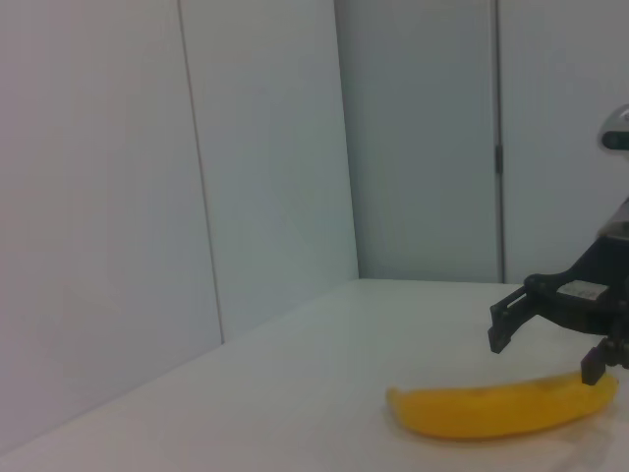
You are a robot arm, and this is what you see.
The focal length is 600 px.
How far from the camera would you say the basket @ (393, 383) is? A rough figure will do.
No basket in this image

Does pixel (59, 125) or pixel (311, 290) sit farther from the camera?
Pixel (311, 290)

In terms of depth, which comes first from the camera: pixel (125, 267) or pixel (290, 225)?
Pixel (125, 267)

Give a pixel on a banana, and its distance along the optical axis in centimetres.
(491, 411), 47 centimetres

